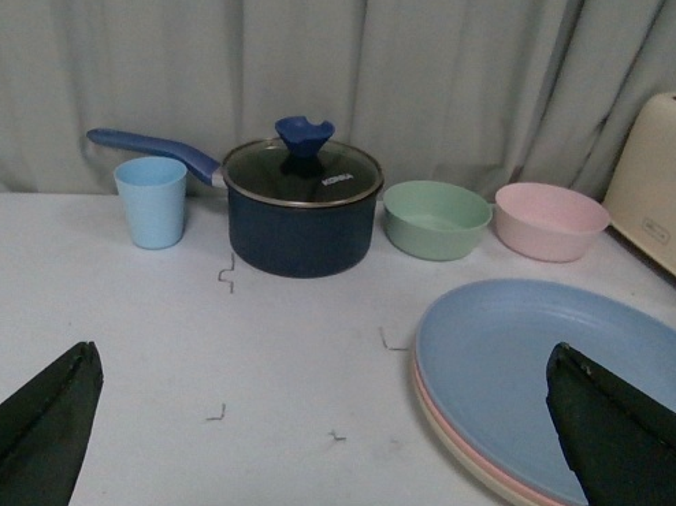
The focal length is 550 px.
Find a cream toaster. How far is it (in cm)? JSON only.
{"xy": [653, 196], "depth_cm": 59.1}
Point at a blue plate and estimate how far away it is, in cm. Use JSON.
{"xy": [489, 334], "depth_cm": 47.6}
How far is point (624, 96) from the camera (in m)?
0.616
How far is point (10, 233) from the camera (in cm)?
63.6
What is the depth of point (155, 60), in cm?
59.5
